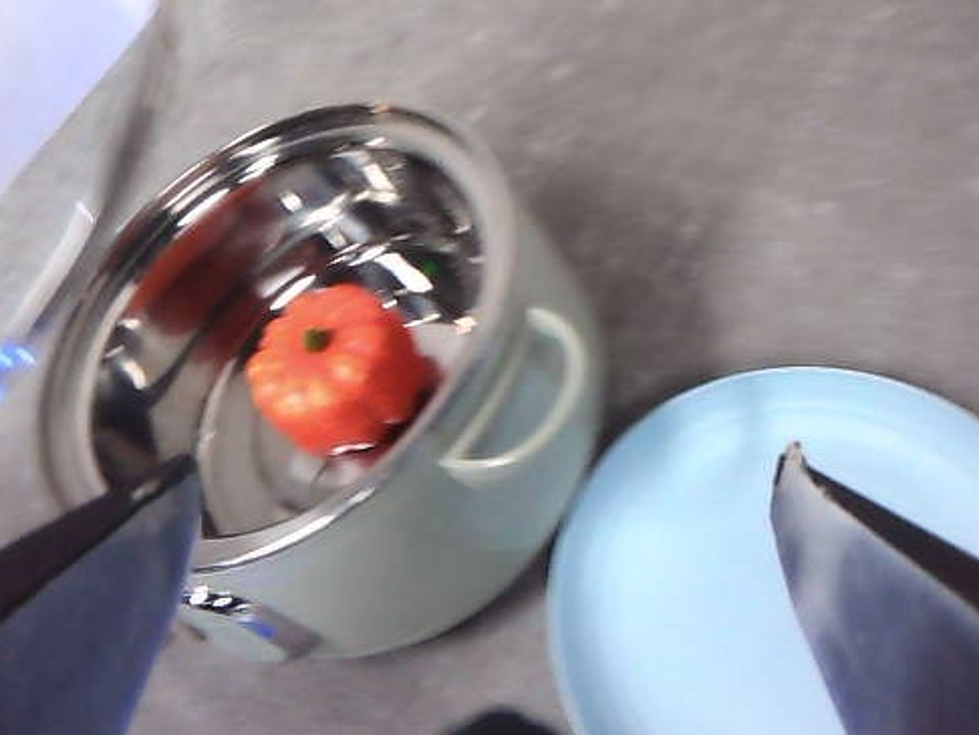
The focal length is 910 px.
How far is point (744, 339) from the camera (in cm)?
44.0
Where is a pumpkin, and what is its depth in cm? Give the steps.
Location: (335, 369)
Opposite edges: (277, 432), (397, 313)
Size in the image = √((397 − 277)² + (432 − 313)²) = 169 px
True size ≈ 7.6 cm
Distance from the camera = focal length × true size ÷ size in the image = 910 × 7.6 ÷ 169 = 40.9 cm
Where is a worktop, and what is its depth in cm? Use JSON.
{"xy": [794, 105], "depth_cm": 50.5}
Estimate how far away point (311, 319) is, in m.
0.41
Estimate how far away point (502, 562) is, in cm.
38.2
